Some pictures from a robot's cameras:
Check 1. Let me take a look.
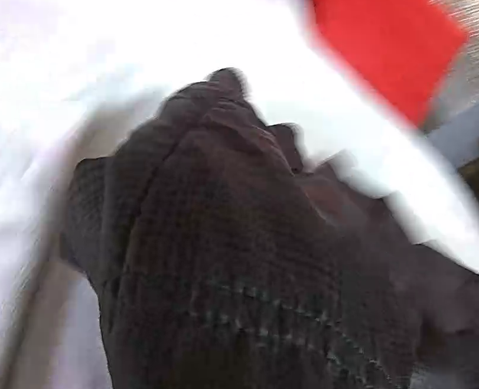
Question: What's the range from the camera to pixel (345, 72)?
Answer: 53.8 cm.

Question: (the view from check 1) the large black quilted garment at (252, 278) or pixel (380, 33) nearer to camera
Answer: The large black quilted garment at (252, 278).

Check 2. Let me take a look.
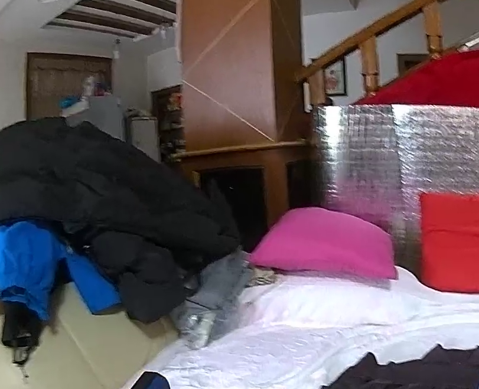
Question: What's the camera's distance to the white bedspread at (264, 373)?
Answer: 66.7 cm.

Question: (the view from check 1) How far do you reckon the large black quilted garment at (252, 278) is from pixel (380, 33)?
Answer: 72.0 cm.

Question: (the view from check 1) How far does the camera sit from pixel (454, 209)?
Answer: 53.8 cm.

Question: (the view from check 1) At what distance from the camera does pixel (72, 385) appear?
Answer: 11.2 cm.

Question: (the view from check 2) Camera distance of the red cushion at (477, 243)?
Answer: 96.2 cm.

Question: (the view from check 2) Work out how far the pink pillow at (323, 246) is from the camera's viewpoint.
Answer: 91.7 cm.

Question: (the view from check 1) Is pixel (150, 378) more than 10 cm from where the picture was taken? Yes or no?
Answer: No.

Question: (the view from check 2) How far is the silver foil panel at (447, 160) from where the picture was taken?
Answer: 111.7 cm.

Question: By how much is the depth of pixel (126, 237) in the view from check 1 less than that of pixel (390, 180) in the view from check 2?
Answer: 113.8 cm.

